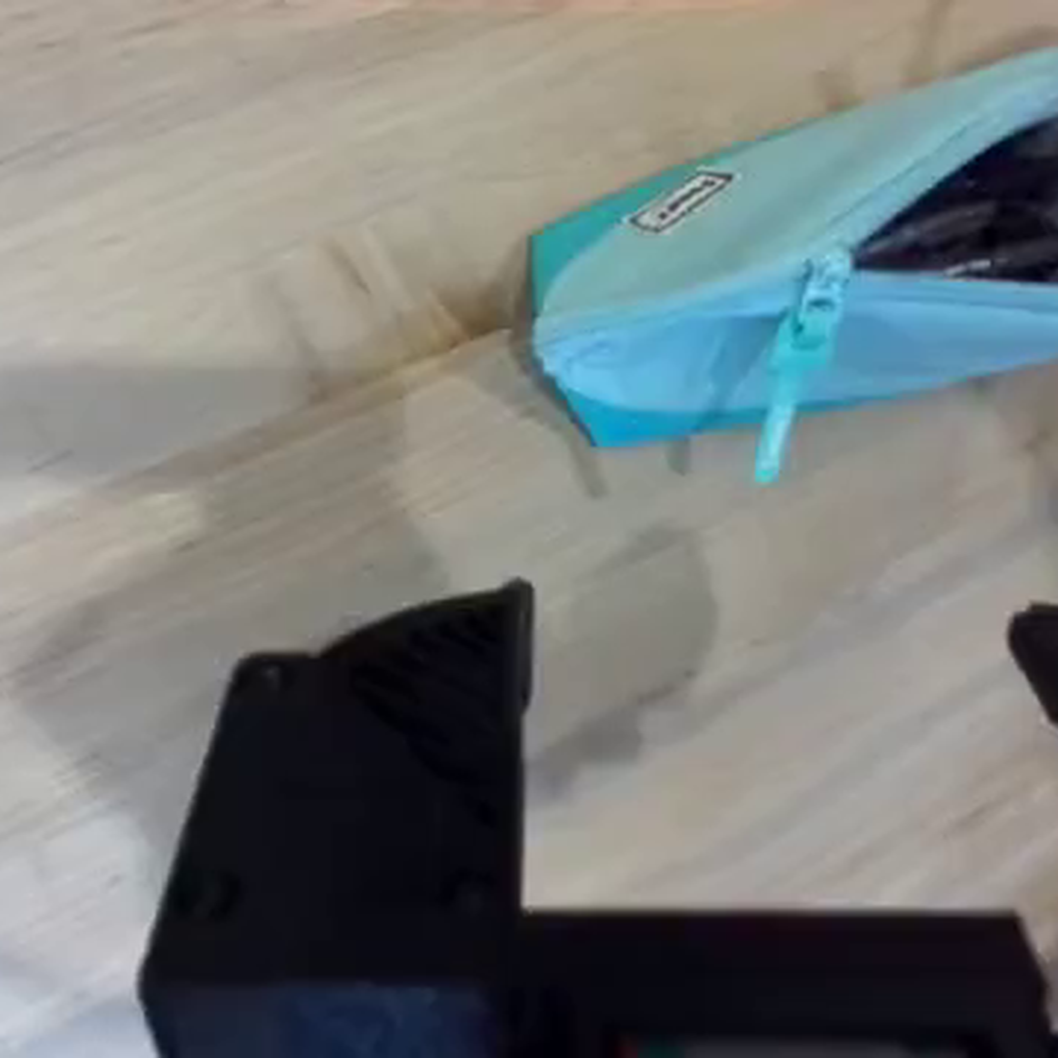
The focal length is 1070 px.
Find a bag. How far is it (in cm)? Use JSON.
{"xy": [912, 248], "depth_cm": 37.5}
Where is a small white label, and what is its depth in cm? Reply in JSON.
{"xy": [703, 186], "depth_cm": 33.8}
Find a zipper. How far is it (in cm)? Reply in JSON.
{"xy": [800, 348], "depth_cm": 30.6}
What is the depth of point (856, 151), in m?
0.314
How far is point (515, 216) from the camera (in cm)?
36.0
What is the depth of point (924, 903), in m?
0.428
